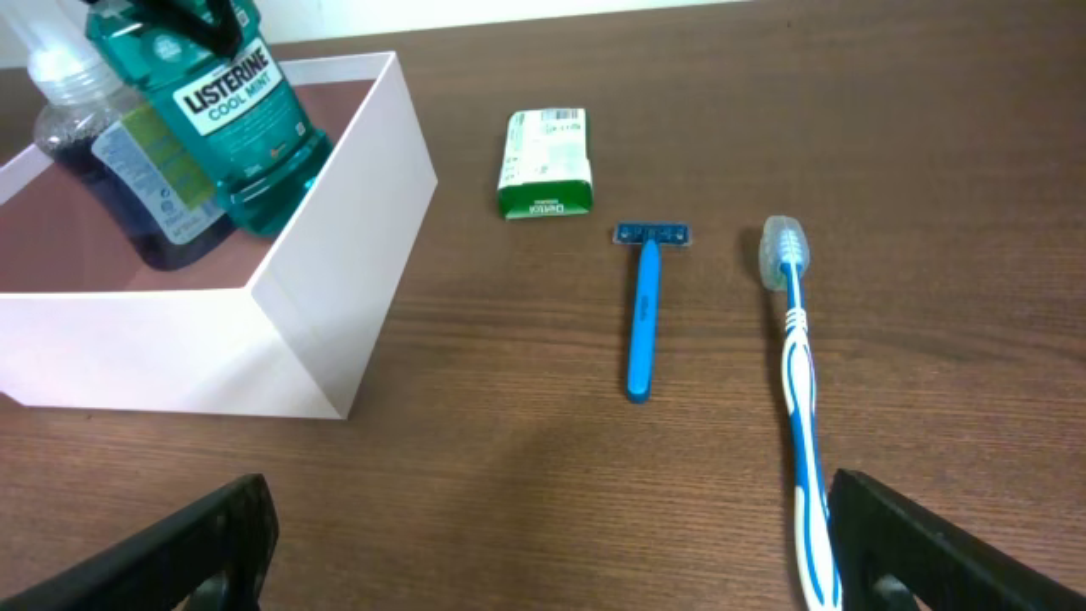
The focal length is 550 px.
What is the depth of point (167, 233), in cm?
34.0
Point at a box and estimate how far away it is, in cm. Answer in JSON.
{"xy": [231, 336], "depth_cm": 21.6}
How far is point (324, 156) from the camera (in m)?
0.332
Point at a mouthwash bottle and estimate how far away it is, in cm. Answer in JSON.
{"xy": [182, 48], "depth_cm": 26.0}
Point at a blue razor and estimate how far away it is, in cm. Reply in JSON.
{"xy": [650, 236], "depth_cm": 30.9}
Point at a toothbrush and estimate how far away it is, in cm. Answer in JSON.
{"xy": [786, 253], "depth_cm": 26.8}
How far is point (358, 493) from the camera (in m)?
0.239
